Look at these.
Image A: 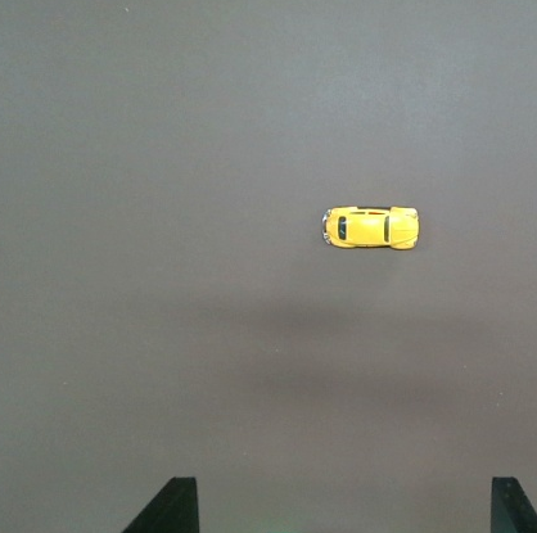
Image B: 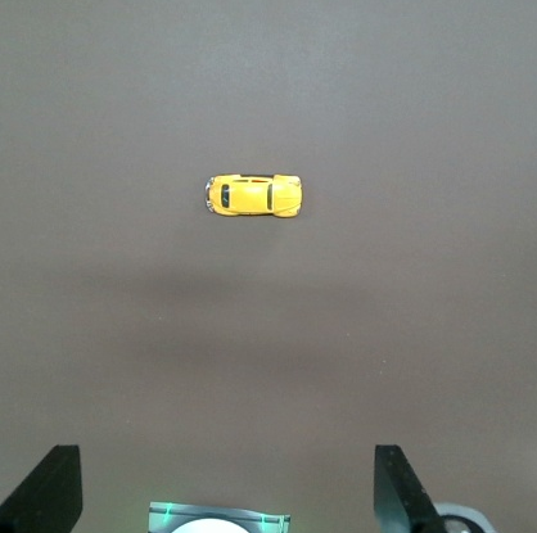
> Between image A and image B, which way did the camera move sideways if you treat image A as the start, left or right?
right
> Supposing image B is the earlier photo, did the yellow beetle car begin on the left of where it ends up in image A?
yes
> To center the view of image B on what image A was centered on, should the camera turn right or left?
left
